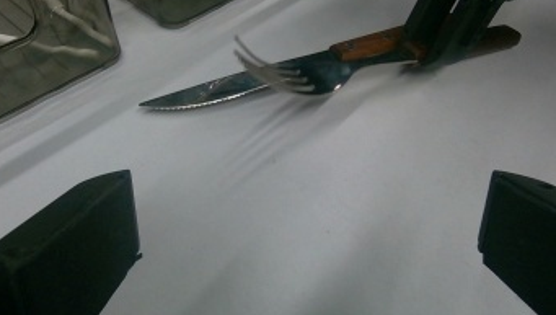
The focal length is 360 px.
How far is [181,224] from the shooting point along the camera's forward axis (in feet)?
0.46

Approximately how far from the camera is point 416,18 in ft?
0.64

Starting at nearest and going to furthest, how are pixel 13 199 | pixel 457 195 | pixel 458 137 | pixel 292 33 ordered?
pixel 13 199 < pixel 457 195 < pixel 458 137 < pixel 292 33

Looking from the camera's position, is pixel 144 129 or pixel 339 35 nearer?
pixel 144 129

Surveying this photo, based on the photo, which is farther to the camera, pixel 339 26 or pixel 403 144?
pixel 339 26

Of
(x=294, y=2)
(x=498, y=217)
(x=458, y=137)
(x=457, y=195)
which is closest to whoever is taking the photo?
(x=498, y=217)

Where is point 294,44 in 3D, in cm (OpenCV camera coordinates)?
(1.0, -6.8, 21.4)

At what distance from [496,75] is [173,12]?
0.652 ft

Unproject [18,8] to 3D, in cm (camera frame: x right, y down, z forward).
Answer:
(-14.8, -8.5, 20.0)

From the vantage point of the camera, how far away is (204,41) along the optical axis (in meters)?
0.21

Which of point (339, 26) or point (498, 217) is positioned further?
point (339, 26)

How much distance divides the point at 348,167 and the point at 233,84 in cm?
7.3

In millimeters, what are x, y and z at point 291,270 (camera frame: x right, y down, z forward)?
(5, 43, 134)

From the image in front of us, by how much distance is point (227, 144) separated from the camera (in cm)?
16.5

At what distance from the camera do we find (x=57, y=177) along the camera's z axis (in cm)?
14.6

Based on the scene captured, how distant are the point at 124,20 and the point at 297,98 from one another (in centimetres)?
11.5

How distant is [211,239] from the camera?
0.452 ft

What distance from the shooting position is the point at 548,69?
23.0 centimetres

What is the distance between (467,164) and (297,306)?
111 mm

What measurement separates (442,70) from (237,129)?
13.4 centimetres

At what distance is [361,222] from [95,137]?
4.86 inches

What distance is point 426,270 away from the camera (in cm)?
14.1

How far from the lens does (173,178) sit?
151 millimetres
